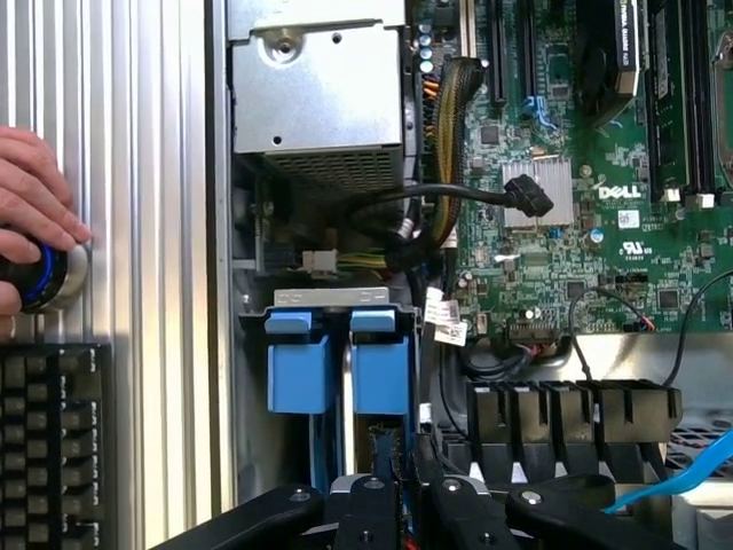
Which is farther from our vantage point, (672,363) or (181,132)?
(181,132)

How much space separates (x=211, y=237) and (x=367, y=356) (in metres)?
0.07

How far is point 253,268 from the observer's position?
0.19m

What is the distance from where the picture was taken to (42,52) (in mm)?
362

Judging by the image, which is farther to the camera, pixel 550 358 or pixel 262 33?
pixel 550 358

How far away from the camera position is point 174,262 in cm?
34.6

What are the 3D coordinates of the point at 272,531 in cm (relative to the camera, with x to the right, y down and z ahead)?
(-1.9, 5.2, 9.3)

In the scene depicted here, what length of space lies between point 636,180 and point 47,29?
0.46m

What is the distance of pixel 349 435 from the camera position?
177 mm

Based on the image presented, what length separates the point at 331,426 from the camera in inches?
7.13

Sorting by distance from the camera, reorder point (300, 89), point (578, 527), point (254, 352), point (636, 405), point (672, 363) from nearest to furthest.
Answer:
point (578, 527)
point (300, 89)
point (254, 352)
point (636, 405)
point (672, 363)

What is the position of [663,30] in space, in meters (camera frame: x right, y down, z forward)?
(0.187, -0.157, 0.280)

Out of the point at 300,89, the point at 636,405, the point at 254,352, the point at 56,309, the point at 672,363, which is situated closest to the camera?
the point at 300,89

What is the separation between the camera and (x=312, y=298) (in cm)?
17.2

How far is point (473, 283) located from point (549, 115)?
4.90 inches

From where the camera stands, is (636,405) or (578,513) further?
(636,405)

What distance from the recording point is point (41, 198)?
0.30 meters

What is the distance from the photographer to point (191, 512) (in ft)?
1.11

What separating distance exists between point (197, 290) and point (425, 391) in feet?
0.66

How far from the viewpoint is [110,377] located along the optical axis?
33.8 cm

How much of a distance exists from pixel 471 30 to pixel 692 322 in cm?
24.0

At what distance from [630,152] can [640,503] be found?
0.699 feet

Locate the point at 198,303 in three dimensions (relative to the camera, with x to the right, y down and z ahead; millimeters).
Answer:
(-128, 17, 344)
